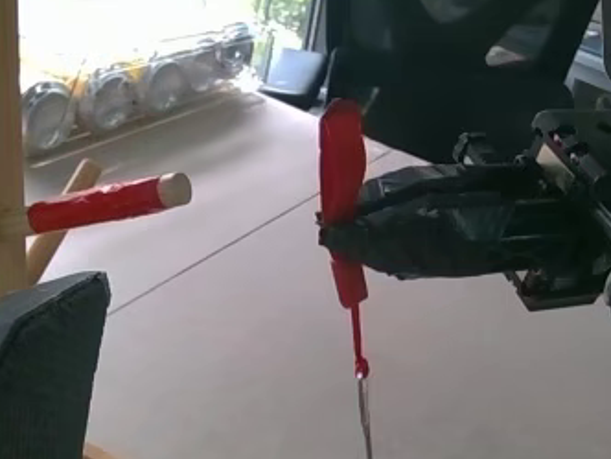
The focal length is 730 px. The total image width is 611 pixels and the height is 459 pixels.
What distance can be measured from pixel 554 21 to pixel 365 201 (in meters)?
1.141

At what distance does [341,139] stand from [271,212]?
1.304 feet

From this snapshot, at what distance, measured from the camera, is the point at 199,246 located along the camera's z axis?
21.18 inches

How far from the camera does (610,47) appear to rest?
0.236 meters

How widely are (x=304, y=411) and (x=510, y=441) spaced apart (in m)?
0.119

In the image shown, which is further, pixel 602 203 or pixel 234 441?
pixel 234 441

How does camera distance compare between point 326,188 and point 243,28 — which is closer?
point 326,188

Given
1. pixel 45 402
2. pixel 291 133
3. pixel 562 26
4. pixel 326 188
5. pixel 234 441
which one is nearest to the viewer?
pixel 45 402

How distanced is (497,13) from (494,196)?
1.101 m

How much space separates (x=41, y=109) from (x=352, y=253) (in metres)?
0.432

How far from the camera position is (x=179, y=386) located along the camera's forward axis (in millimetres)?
405

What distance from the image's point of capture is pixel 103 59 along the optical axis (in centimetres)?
62.7

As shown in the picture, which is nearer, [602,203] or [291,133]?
[602,203]

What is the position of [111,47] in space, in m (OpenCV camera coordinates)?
(-0.168, -0.158, 0.629)

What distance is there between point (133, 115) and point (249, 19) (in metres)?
0.185

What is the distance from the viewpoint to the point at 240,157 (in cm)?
67.2

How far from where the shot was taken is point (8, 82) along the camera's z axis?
7.74 inches

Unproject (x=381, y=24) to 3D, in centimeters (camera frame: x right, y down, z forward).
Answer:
(12.9, -34.7, 124.4)

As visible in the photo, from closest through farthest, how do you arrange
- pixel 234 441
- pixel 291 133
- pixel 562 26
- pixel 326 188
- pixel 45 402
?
pixel 45 402, pixel 326 188, pixel 234 441, pixel 291 133, pixel 562 26

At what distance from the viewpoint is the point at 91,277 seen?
3.87 inches

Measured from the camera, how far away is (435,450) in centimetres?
39.3

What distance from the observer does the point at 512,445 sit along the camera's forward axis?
1.332 ft

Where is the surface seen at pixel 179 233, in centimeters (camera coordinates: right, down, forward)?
(-9.6, 0.3, 54.8)
